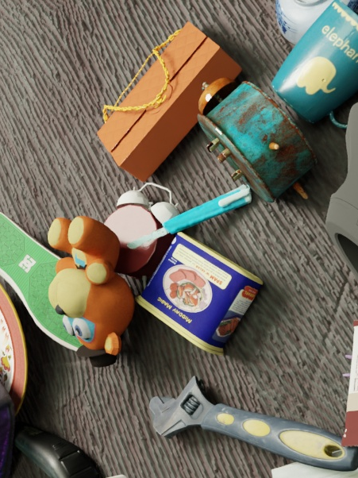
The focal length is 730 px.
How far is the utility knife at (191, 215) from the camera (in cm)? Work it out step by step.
Opposite edges: (128, 248), (251, 190)
Actual span across the line of sight: about 15.3 cm
Span in pixels = sqrt((251 - 128)^2 + (248 - 190)^2) = 136 px
Depth = focal length * actual span / span in pixels = 730 * 15.3 / 136 = 82.1 cm
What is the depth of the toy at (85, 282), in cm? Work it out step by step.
Opposite edges: (70, 219), (109, 365)
Actual span across the line of sight: about 17.2 cm
Span in pixels = sqrt((109 - 70)^2 + (365 - 219)^2) = 151 px
Depth = focal length * actual span / span in pixels = 730 * 17.2 / 151 = 83.2 cm
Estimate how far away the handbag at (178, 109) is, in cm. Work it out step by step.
Opposite edges: (218, 44), (116, 165)
Actual span across the line of sight: about 18.8 cm
Span in pixels = sqrt((218 - 116)^2 + (165 - 44)^2) = 158 px
Depth = focal length * actual span / span in pixels = 730 * 18.8 / 158 = 86.9 cm
